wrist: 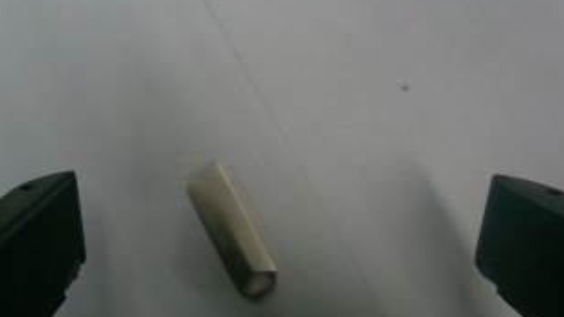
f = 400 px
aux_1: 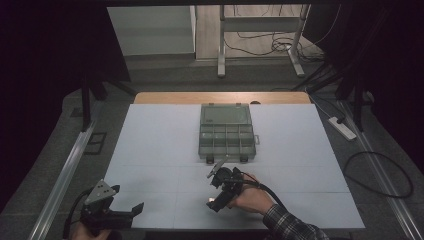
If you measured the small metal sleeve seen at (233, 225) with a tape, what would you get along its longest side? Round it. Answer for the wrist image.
4 cm
